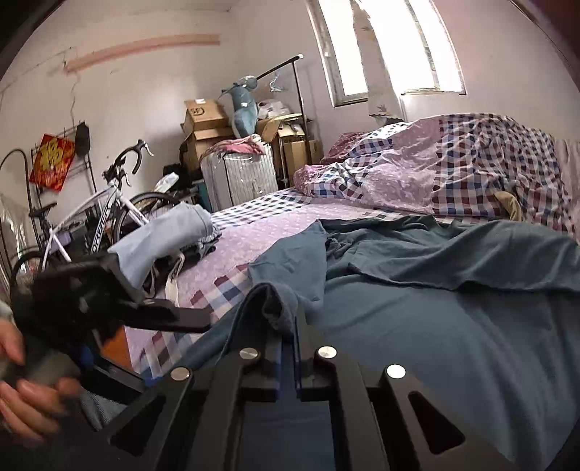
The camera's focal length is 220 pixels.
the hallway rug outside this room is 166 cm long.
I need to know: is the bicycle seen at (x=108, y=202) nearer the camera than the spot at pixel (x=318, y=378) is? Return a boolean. False
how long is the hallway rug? 166 cm
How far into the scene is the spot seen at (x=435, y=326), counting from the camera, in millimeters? I'd say 180 millimetres.
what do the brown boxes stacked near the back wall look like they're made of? they look like they're made of cardboard.
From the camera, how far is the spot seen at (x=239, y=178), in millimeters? It's 1272 millimetres away.
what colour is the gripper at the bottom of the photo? black
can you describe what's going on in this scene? it's a cluttered room with a large surface covered in checked and plain fabric, and a dark blue-grey cloth is draped across the front. a bike and some stacked boxes are towards the back left, below pale walls and a bright window. a black gripper reaches in from the bottom, with a blurry hand at the left edge.
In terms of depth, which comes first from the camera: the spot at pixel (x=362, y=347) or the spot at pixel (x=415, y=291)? It looks like the spot at pixel (x=362, y=347) is nearer.
